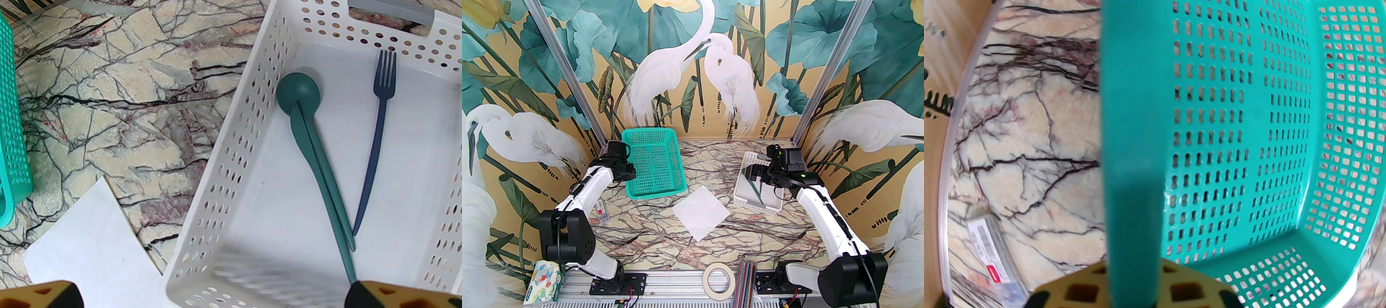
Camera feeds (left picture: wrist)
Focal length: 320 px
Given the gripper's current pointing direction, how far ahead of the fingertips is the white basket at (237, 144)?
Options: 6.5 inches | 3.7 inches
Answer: 6.5 inches
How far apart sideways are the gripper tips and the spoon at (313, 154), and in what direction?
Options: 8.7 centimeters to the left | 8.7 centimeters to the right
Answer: 8.7 centimeters to the right
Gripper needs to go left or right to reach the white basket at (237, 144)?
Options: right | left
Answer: right
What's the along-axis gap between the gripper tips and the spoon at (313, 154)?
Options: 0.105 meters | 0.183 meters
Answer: 0.183 meters
